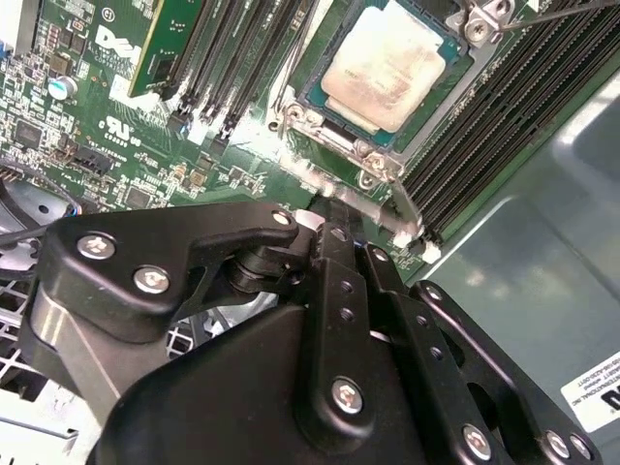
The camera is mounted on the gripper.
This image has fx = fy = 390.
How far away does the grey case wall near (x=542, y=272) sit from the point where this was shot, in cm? 16.2
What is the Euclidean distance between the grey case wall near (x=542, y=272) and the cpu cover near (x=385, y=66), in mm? 110
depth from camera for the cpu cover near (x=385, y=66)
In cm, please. 16.2
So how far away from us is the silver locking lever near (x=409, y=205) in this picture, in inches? 7.9
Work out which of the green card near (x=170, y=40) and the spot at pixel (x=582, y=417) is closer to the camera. spot at pixel (x=582, y=417)
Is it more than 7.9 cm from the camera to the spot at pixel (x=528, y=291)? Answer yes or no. Yes
